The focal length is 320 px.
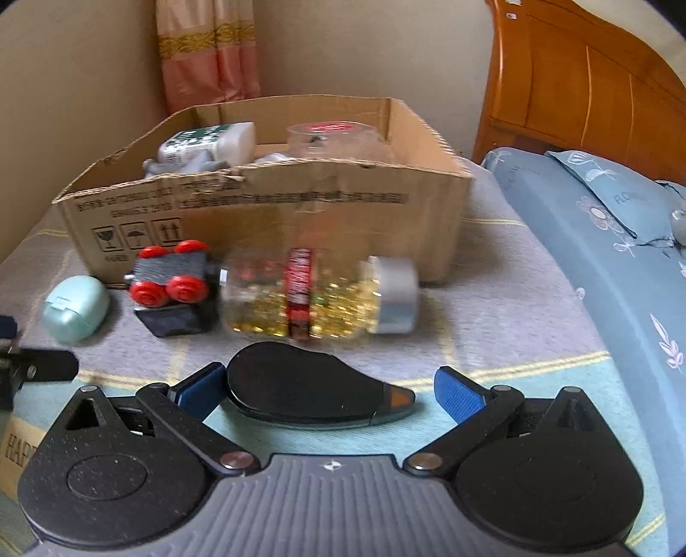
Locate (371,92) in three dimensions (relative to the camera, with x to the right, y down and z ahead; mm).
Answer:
(119, -652, 875)

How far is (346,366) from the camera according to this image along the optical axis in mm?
133

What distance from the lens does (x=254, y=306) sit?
143mm

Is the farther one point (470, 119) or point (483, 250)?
point (470, 119)

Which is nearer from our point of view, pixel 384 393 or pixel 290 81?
pixel 384 393

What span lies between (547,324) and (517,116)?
33.78 inches

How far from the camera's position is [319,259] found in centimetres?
14.8

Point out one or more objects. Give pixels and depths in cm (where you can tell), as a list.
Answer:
- cardboard box (275, 206): 15.2 cm
- mint oval case (75, 314): 14.9 cm
- wooden headboard (579, 86)

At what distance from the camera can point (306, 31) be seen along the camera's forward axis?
72.0cm

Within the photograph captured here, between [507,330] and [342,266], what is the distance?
0.359 feet

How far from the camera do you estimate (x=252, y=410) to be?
0.381 feet

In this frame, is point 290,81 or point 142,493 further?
point 290,81

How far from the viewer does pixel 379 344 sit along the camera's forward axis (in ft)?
0.55

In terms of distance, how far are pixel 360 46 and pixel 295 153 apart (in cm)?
82.6

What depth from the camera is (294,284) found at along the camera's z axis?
14.0 centimetres

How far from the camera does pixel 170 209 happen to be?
150mm

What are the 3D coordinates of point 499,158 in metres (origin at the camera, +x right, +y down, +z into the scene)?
(0.459, -0.380, 0.746)

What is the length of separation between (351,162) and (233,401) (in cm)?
11.7
